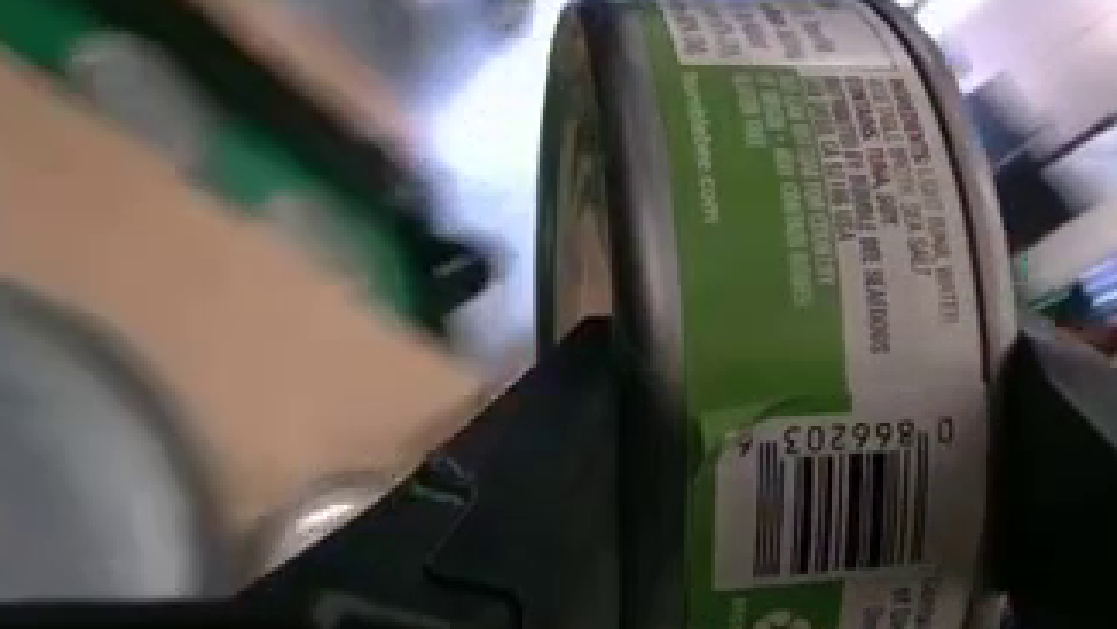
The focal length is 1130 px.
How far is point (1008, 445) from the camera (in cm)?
9.3
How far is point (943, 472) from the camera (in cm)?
9.0
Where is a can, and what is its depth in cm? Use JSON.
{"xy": [768, 187], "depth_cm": 9.1}
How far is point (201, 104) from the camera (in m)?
0.643
